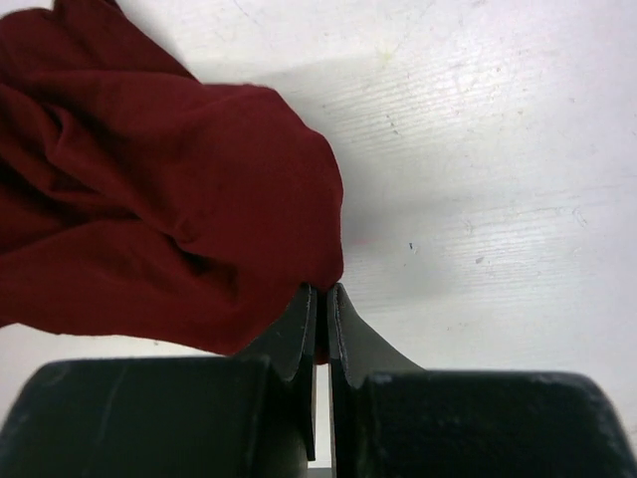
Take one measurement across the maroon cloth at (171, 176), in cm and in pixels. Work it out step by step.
Actual size ≈ 19.1 cm
Edge pixels: (171, 57), (171, 341)
Size in the image = 341 - 57 = 284 px
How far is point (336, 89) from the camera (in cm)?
24.2
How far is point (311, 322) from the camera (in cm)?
10.4
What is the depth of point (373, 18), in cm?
23.0
